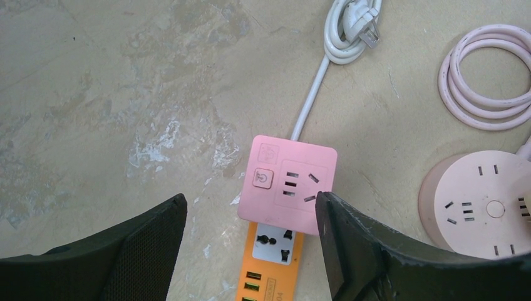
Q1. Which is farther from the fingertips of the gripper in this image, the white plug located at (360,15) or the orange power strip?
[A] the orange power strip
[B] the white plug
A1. B

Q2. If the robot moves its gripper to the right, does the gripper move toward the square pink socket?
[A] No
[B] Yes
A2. B

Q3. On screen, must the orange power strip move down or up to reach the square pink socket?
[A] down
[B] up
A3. B

